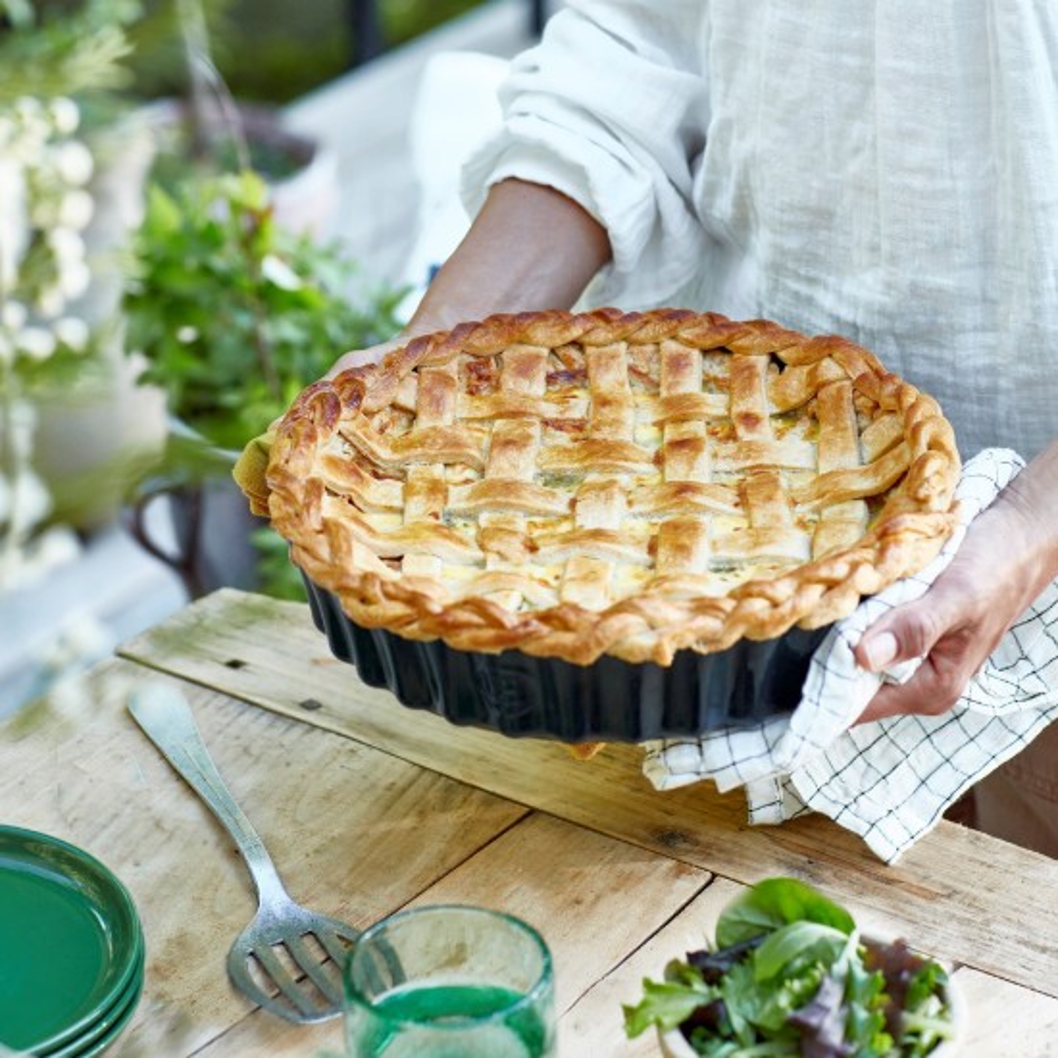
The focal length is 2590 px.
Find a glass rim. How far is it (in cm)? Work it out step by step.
Position in the image: (468, 1018)
Endpoints: (343, 970), (551, 962)
Size in pixels = √((551 − 343)² + (970 − 962)²) = 208 px
True size ≈ 8.0 cm
Depth = focal length × true size / size in pixels = 2590 × 8.0 / 208 = 99.6 cm
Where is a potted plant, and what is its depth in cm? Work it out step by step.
Position in the image: (235, 356)
Endpoints: (212, 587), (251, 172)
Size in pixels = √((251 − 212)² + (587 − 172)²) = 417 px
True size ≈ 33.3 cm
Depth = focal length × true size / size in pixels = 2590 × 33.3 / 417 = 206.8 cm
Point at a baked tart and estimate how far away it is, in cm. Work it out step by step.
Position in the image: (608, 487)
Endpoints: (274, 499), (955, 476)
Size in pixels = √((955 − 274)² + (499 − 476)²) = 681 px
True size ≈ 32.5 cm
Depth = focal length × true size / size in pixels = 2590 × 32.5 / 681 = 123.6 cm
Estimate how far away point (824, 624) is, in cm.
112.4
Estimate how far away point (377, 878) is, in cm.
121.0
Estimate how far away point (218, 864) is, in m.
1.223
